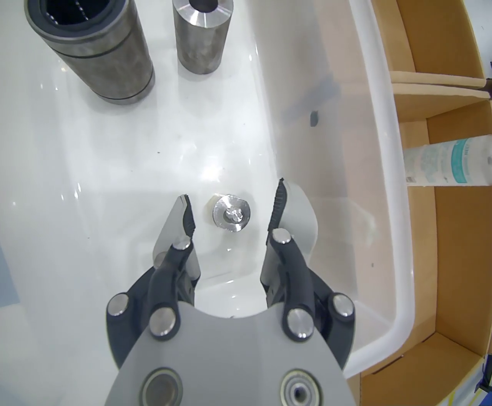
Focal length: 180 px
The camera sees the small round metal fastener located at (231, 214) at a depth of 12 cm.
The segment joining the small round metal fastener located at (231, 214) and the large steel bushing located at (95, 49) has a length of 11 cm.
